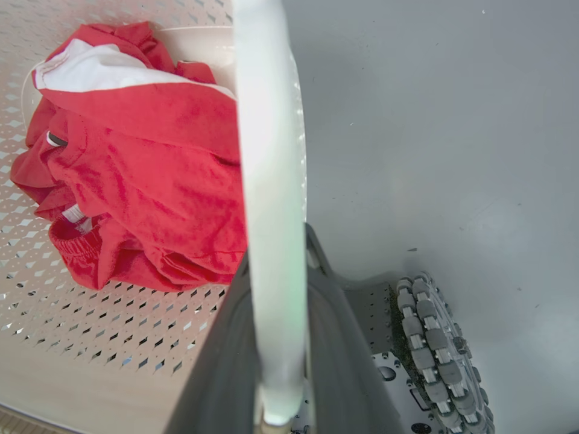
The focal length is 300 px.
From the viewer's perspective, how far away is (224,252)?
8.63 inches

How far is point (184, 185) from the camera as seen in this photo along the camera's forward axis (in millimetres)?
199

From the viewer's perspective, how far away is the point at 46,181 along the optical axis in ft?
0.79

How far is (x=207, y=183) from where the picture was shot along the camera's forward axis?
0.20m

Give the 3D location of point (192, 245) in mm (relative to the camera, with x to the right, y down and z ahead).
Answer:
(-70, 20, 209)

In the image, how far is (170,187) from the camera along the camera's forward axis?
0.649ft

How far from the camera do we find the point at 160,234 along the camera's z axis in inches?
8.23

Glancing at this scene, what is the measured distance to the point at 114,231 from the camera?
0.23m

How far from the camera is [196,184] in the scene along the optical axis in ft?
0.66

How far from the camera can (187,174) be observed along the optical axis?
197 millimetres
